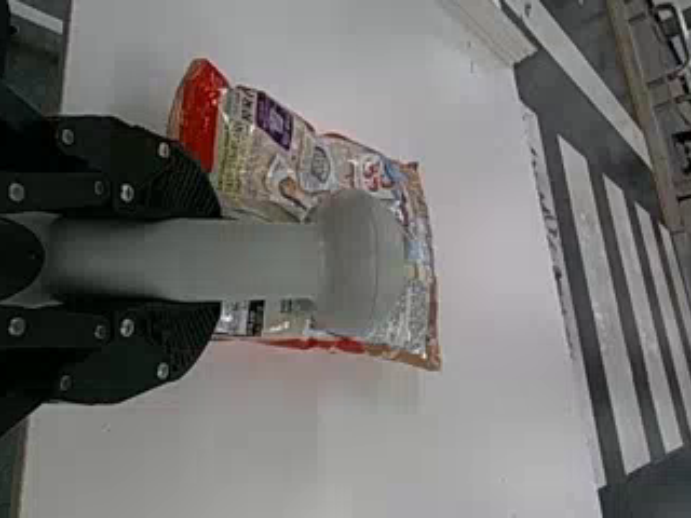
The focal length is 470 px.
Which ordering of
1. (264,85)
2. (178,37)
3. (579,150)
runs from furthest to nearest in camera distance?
(579,150)
(264,85)
(178,37)

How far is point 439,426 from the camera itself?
0.384 meters

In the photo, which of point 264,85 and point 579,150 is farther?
point 579,150

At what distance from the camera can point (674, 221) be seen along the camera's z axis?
5503mm

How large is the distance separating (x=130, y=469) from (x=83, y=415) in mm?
34

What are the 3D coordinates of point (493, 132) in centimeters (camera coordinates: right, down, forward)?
(19.8, -16.9, 61.6)

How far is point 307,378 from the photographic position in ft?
0.999

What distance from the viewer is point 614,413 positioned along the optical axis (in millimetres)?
2722

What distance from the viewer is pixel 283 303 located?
0.830 feet

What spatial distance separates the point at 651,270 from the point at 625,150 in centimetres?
138.6

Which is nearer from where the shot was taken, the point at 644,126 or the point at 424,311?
the point at 424,311

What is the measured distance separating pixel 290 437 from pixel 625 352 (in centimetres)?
353.4

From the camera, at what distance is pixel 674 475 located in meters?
3.261

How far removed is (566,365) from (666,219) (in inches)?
241.03

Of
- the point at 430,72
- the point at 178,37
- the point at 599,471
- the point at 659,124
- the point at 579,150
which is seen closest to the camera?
the point at 178,37

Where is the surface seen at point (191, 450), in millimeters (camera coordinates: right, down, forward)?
(-79, 98, 243)

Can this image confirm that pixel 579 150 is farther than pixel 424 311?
Yes

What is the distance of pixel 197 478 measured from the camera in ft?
0.792

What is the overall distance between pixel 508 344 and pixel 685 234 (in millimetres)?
6712

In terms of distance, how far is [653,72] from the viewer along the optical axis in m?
6.842

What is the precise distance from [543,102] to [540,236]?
118.66 inches

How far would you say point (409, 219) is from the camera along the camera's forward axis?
339mm

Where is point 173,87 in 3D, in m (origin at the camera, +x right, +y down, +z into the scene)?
(-0.105, -0.105, 0.290)
